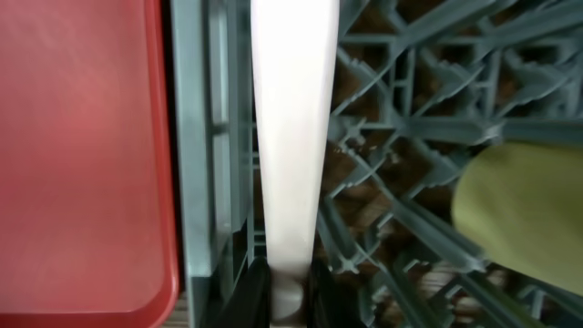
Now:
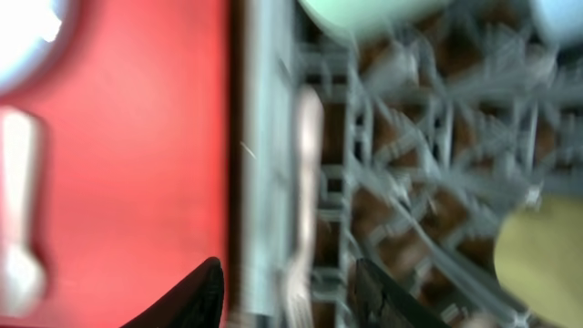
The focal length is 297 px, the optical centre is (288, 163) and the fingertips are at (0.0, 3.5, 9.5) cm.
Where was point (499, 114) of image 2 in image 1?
[462, 60]
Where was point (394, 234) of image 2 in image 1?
[353, 186]
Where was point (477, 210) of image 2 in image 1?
[438, 160]
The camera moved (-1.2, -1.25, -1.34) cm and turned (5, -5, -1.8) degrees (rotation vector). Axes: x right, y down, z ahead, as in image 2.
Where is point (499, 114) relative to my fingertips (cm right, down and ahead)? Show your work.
Same point in image 1: (462, 60)
Lens distortion: small
Without the rotation = (462, 60) rotated by (-5, 5, 1.8) degrees = (497, 89)
Shift in y = 89 - 114 = -25 px
Pixels from centre = 89 - 163 = -74 px
Depth = (focal length · move down - pixels from centre · move ahead) / shift = (297 · (-1.25) - (-74) · (-1.34)) / (-25) = (-371.25 - 99.16) / (-25) = -470.41 / (-25) = 18.8 cm
Right of the camera = (x - centre x) · depth / focal length = (499 - 288) · 18.8 / 297 = 13.4 cm
Down from the camera = (y - centre y) · depth / focal length = (114 - 163) · 18.8 / 297 = -3.1 cm
Offset = (right, down, depth) - fingertips = (13.4, -3.1, 18.8) - (0.0, 3.5, 9.5) = (13.4, -6.6, 9.3) cm
Would closing now pinch that exact spot? no
